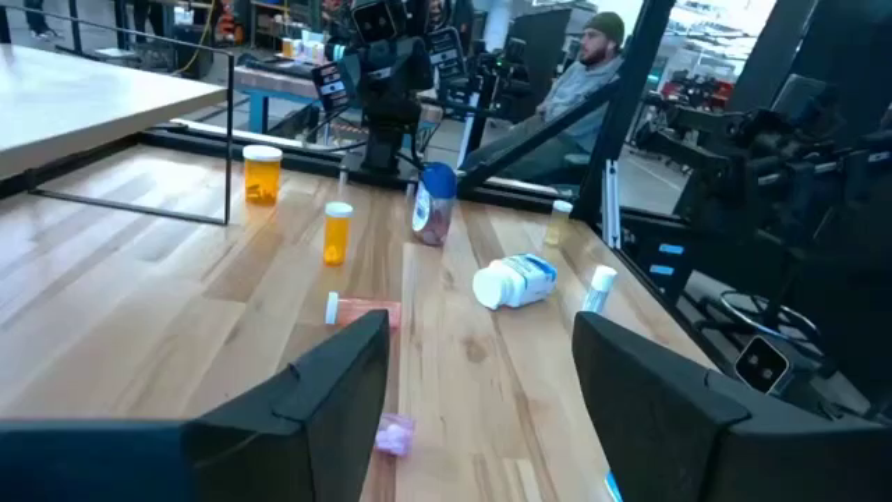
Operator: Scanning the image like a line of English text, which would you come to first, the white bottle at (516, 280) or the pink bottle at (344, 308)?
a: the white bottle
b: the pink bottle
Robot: b
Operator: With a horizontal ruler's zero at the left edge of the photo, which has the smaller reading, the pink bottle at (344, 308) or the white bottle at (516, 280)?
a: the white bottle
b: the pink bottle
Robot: b
